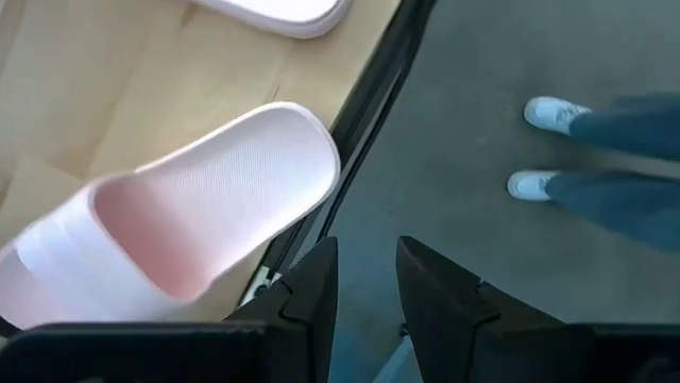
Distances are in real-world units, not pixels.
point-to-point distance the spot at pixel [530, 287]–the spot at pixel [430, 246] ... 40 cm
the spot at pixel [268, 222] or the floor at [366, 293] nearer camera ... The spot at pixel [268, 222]
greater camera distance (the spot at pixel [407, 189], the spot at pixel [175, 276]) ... The spot at pixel [407, 189]
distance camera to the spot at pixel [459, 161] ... 111 cm
